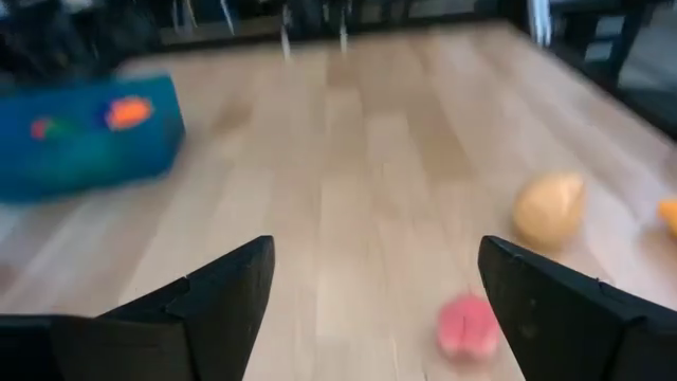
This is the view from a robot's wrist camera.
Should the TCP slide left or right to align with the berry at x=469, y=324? right
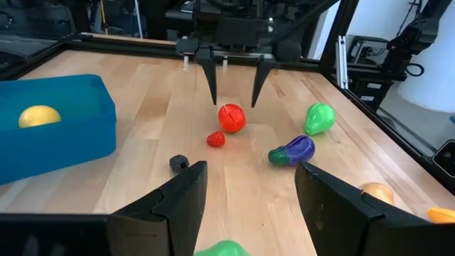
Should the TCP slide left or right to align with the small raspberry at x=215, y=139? left
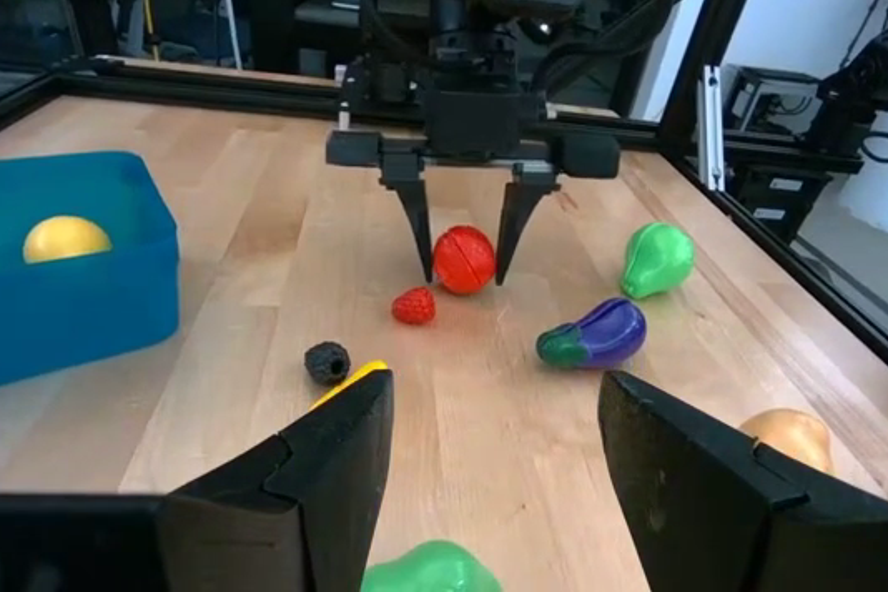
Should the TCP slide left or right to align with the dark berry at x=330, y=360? left
